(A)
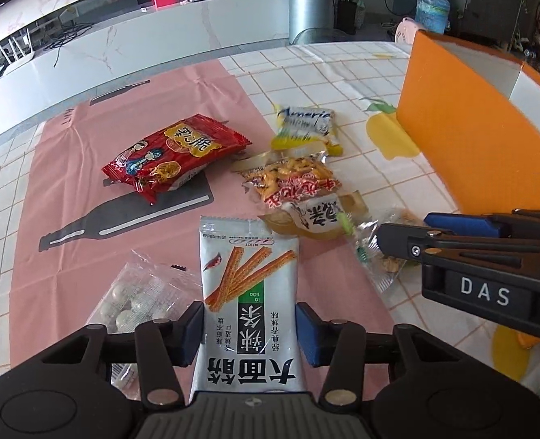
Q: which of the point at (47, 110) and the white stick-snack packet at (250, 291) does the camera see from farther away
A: point at (47, 110)
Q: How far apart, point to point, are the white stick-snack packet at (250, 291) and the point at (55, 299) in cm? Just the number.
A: 17.2
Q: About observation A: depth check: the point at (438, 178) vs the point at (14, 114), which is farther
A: point at (14, 114)
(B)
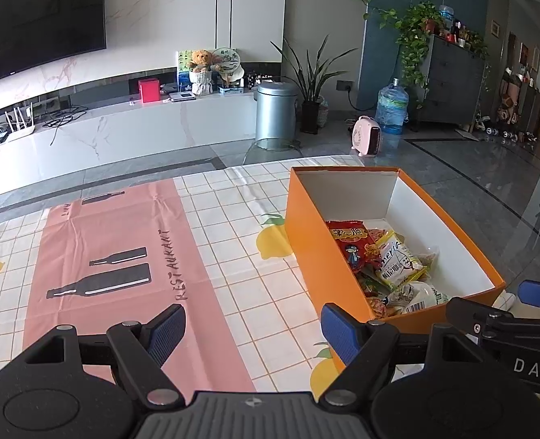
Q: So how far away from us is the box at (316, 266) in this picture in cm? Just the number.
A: 38.5
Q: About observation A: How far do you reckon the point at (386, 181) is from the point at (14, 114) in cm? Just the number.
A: 179.2
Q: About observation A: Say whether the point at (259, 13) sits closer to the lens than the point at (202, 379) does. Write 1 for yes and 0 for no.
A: 0
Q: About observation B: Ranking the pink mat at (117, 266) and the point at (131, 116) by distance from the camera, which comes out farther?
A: point at (131, 116)
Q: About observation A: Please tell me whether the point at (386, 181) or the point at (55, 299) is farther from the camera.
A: point at (386, 181)
